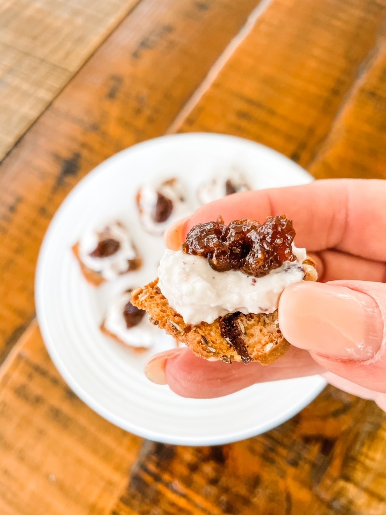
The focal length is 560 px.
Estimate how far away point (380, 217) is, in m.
0.177
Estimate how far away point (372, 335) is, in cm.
12.5
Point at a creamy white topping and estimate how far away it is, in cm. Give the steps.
Position in the image: (222, 286)
Edges: (160, 287), (301, 279)
Size in the image = √((301 - 160)² + (287 - 279)²) = 141 px
Real size ≈ 3.4 cm
Depth = focal length · real size / size in the image = 560 · 3.4 / 141 = 13.5 cm
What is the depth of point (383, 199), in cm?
17.7
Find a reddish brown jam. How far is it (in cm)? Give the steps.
Position in the image: (243, 244)
Edges: (183, 244), (292, 243)
Size in the image = √((292 - 183)² + (244 - 243)²) = 109 px
Real size ≈ 2.6 cm
Depth = focal length · real size / size in the image = 560 · 2.6 / 109 = 13.4 cm
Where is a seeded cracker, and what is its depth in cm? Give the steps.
Position in the image: (213, 335)
Edges: (132, 304), (288, 344)
Size in the image = √((288 - 132)² + (344 - 304)²) = 161 px
Real size ≈ 4.1 cm
Depth = focal length · real size / size in the image = 560 · 4.1 / 161 = 14.3 cm
